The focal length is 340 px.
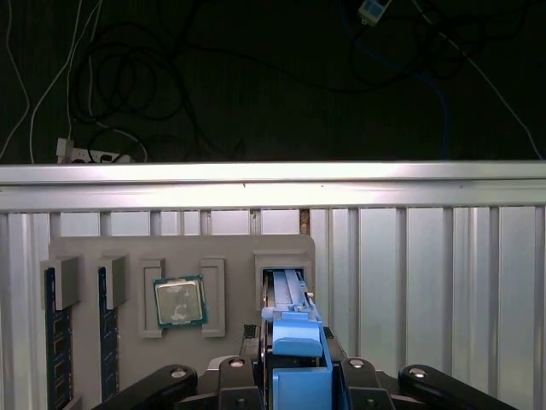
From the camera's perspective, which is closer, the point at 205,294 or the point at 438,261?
the point at 205,294

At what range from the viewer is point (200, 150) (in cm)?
109.4

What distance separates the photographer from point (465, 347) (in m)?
0.283

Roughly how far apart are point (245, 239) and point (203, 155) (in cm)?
87.6

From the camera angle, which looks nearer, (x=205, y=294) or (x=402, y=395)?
(x=402, y=395)

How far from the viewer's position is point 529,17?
3.667 feet

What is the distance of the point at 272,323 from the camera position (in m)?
0.143

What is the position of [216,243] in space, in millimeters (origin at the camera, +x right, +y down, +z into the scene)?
(-44, 27, 264)

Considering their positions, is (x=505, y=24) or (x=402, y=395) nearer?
(x=402, y=395)

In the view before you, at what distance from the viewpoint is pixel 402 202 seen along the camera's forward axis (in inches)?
10.91

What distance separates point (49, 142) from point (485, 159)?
1444 mm

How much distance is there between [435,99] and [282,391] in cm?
121.8

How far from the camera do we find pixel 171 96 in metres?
1.088

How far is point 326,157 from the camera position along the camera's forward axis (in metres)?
1.107

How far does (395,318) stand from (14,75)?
4.422ft

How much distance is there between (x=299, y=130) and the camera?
43.36 inches

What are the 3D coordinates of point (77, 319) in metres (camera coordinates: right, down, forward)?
(-0.153, 0.085, 0.260)

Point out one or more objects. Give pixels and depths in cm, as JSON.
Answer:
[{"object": "silver-metal disk", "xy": [285, 289], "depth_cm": 18.7}, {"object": "grey plastic fixture tray", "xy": [179, 248], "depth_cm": 26.1}, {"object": "square silver processor chip", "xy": [179, 301], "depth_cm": 25.1}]
